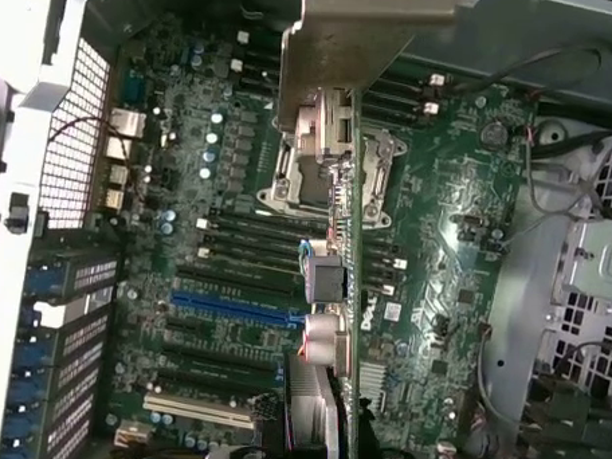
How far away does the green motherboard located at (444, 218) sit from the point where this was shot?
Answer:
0.410 m
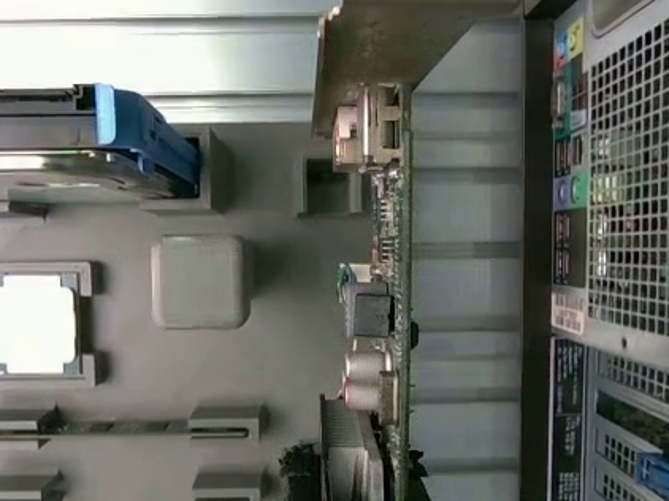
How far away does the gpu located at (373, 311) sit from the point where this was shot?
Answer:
0.131 m
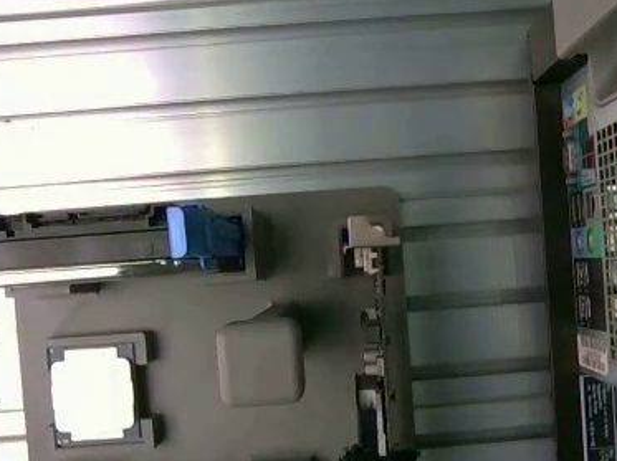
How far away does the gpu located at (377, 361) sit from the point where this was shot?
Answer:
0.285 m
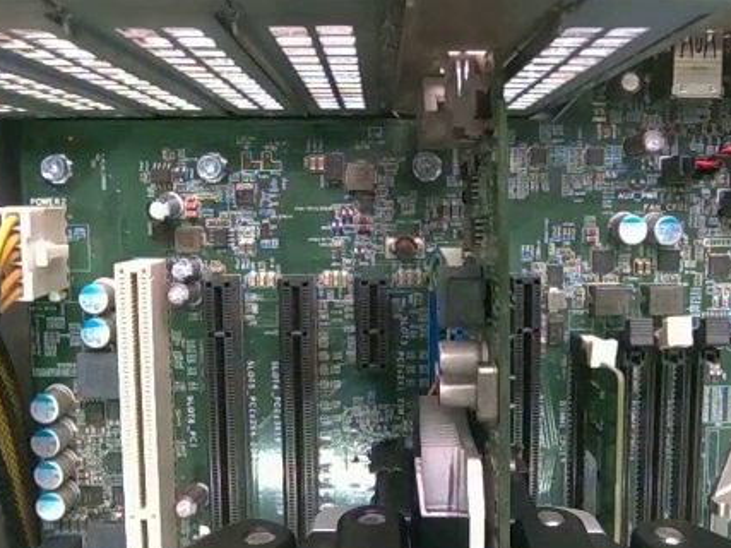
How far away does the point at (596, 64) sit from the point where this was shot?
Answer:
0.114 m
